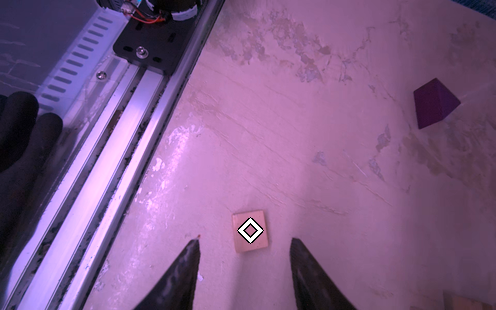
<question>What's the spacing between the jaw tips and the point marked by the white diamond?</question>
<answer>It's 6.4 centimeters.</answer>
